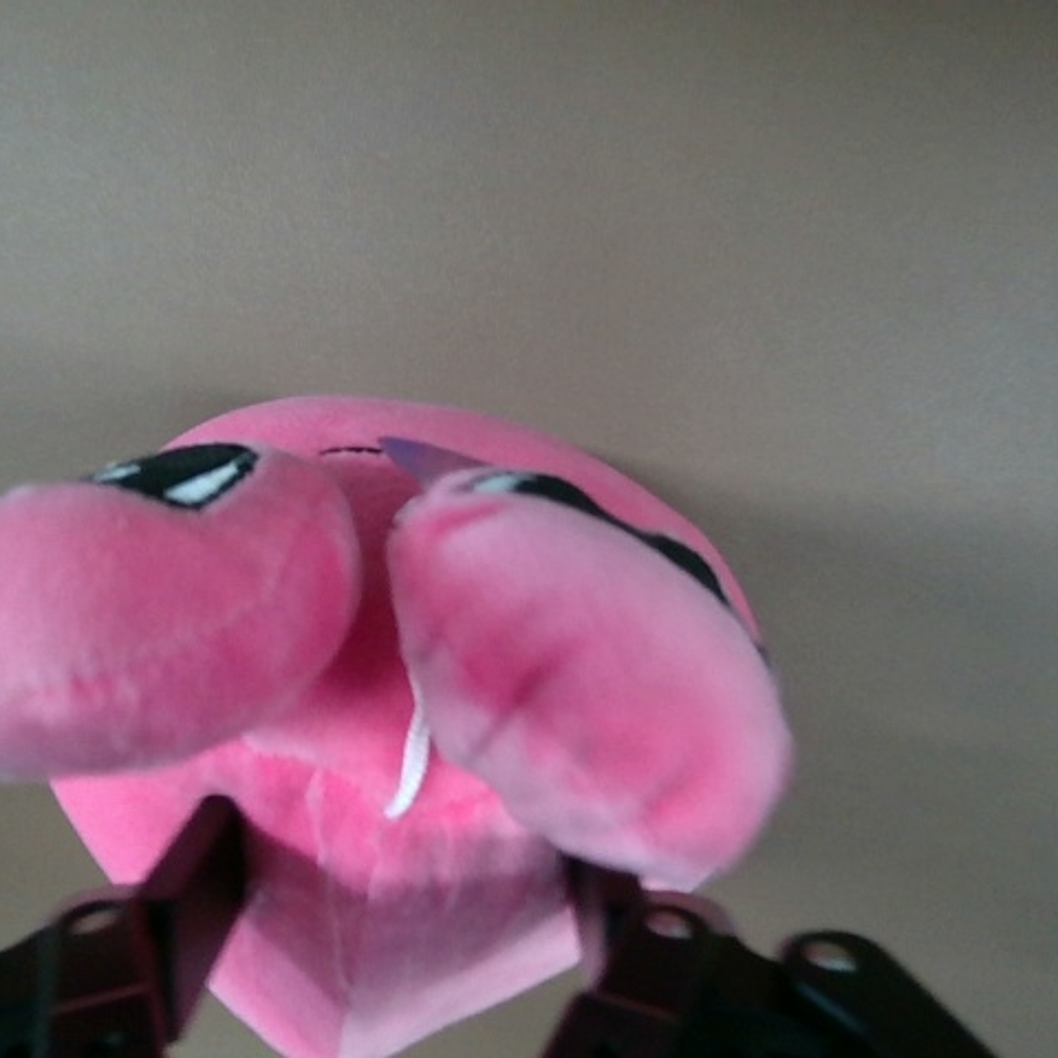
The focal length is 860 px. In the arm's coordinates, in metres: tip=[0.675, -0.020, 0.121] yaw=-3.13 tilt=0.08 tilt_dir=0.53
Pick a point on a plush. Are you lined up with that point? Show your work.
Plush: at (457, 662)
Where the gripper would land: (414, 842)
Gap right in the picture ≈ 0.015 m
Gap up in the picture ≈ 0.057 m
Picture right, in the arm's axes = (cos(yaw), sin(yaw)) = (cos(-3.13), sin(-3.13)) = (-1.000, -0.012)
Picture up, in the arm's axes = (-sin(yaw), cos(yaw)) = (0.012, -1.000)
Move = gap right × picture right + gap up × picture up = 0.015 × (-1.000, -0.012) + 0.057 × (0.012, -1.000) = (-0.014, -0.057) m
New position = tip + move = (0.675, -0.020) + (-0.014, -0.057) = (0.661, -0.077) m
Length of the move = √((-0.014)² + (-0.057)²) = 0.059 m
Lined up (within 0.02 m)? 0.059 ≥ 0.02, so no
